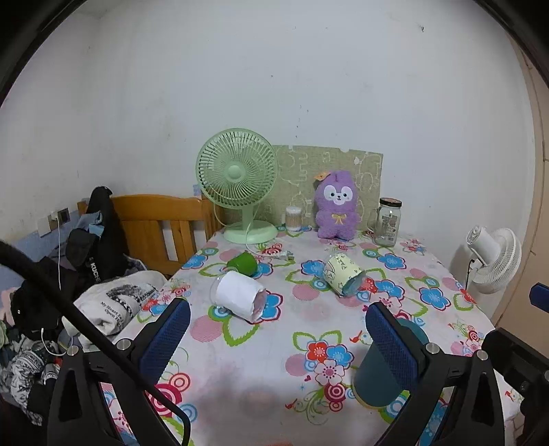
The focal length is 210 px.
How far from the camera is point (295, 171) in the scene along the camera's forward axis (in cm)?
68.8

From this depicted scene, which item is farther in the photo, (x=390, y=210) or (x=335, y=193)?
(x=335, y=193)

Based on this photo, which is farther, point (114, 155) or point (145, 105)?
point (114, 155)

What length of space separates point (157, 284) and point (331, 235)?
0.595m

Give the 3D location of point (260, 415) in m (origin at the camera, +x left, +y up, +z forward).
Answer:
(0.018, -0.199, 0.177)

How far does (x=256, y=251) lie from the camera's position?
57.1cm

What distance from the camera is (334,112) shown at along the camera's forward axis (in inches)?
23.33

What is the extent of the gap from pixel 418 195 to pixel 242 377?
79.0 cm

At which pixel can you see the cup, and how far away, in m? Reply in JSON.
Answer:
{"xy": [384, 374], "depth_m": 0.154}

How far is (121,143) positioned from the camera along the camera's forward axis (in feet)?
2.279

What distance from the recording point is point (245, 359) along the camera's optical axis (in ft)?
0.839

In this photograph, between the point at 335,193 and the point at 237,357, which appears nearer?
the point at 237,357

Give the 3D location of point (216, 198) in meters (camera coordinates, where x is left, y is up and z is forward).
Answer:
(0.162, 0.110, 0.543)

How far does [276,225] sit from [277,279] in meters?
0.352

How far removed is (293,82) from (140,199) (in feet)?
2.481

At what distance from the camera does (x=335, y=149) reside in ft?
2.104

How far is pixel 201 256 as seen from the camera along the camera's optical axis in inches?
21.32

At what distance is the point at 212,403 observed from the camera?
0.612 feet
